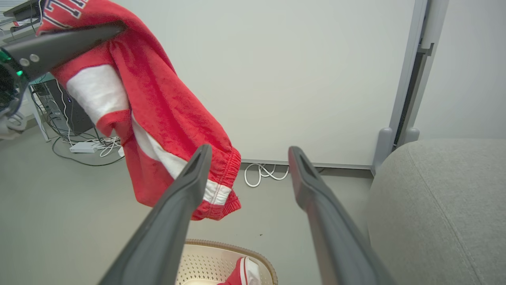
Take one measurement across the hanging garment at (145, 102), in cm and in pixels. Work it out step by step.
Real span ≈ 7.0 cm
Edges: (101, 132), (180, 79)
Apparent span = √((180 - 101)² + (132 - 79)²) = 95 px
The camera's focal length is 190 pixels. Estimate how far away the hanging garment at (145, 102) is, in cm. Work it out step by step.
Distance from the camera = focal length · real span / apparent span = 190 · 7.0 / 95 = 14.0 cm
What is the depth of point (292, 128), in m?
0.713
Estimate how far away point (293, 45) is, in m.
0.574
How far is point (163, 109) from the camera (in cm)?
15.4
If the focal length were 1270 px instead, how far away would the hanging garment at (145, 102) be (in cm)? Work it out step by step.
Distance from the camera = focal length · real span / apparent span = 1270 · 7.0 / 95 = 93.6 cm
